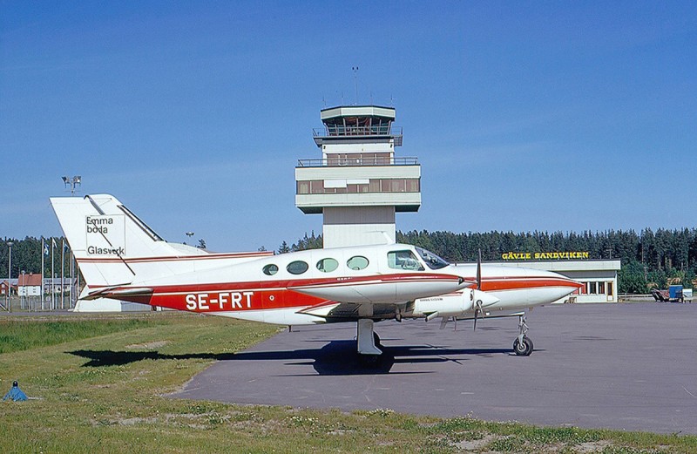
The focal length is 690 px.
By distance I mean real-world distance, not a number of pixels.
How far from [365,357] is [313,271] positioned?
2.64 m

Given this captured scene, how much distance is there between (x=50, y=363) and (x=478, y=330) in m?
16.6

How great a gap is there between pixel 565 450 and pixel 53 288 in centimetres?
7006

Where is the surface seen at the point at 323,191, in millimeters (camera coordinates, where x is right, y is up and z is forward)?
(-2040, 2934, 56562)

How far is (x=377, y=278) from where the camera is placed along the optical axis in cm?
1661

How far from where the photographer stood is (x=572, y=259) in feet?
247

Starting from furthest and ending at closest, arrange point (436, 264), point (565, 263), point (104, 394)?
point (565, 263), point (436, 264), point (104, 394)

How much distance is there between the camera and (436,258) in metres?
18.0

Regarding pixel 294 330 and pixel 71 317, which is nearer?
pixel 294 330

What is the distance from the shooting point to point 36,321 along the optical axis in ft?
151

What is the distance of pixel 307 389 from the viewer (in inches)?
571

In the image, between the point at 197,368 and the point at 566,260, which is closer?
the point at 197,368

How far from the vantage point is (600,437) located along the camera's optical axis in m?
9.38

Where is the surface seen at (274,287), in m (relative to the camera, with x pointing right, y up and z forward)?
(-1.98, -1.62, 18.53)

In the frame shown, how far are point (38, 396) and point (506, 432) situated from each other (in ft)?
30.1

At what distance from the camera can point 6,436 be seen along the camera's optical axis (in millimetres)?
8906

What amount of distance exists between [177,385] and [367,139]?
158ft

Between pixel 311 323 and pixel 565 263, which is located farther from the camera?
pixel 565 263

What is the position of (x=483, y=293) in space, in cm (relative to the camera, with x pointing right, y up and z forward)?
(360, -177, 1841)

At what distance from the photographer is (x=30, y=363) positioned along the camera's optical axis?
19531 mm

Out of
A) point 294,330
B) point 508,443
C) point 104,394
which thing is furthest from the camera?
point 294,330

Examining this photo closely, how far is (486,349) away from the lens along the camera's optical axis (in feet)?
68.4

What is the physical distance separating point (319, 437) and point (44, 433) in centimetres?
372
